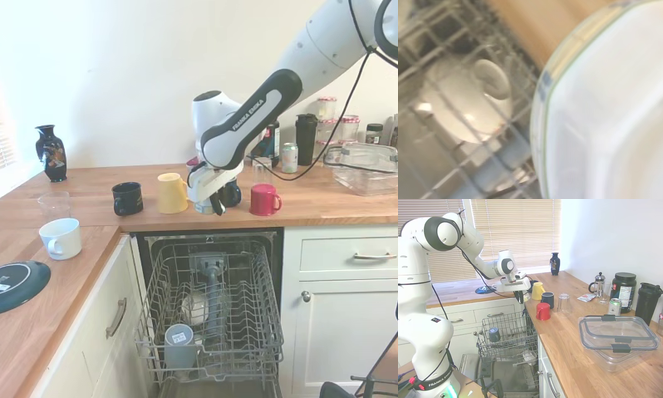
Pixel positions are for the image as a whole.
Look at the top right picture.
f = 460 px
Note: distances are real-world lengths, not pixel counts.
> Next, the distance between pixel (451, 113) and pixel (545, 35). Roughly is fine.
about 55 centimeters
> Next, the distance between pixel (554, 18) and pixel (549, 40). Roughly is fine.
about 1 centimeter
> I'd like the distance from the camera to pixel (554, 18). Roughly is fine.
about 19 centimeters
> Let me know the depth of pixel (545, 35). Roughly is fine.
about 19 centimeters
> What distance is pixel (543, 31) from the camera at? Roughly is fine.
about 19 centimeters
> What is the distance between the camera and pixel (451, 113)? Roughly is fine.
about 73 centimeters
